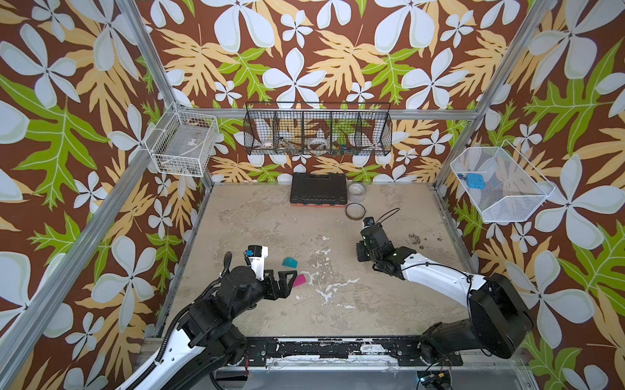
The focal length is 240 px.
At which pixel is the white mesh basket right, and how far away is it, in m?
(504, 187), 0.828 m
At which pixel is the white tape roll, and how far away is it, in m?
(317, 143), 1.007 m
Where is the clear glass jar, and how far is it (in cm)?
(356, 191), 118.7 cm
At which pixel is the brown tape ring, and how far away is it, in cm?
(354, 211), 110.6 cm
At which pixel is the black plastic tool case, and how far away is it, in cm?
(306, 189), 115.5 cm
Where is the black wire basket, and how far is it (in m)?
(276, 129), 0.988 m
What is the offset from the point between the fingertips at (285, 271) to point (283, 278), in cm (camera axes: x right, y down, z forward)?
0.6, -0.8, -9.8
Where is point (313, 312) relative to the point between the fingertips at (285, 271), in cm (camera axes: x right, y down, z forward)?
8.5, 17.6, 12.4
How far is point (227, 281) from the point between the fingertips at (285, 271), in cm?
23.7
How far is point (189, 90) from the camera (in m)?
0.90
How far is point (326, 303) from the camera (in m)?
0.86
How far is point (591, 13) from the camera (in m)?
0.58
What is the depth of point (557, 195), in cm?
64.4
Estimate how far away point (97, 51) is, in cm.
60.7
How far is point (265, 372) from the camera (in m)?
0.72
